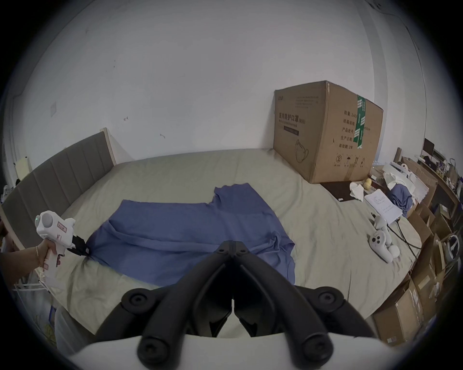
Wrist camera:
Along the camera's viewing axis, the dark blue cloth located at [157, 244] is 0.340m out.
